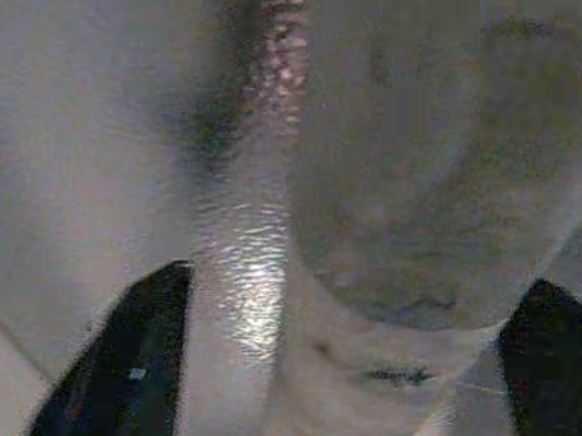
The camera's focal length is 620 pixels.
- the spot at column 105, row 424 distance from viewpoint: 7.0 cm.
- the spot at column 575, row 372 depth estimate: 8.3 cm.
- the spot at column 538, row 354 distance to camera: 8.7 cm.
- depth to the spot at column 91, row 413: 7.1 cm.
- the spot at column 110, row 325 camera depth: 8.4 cm.
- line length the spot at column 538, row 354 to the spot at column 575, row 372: 0.6 cm.
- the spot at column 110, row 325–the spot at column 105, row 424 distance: 1.6 cm.
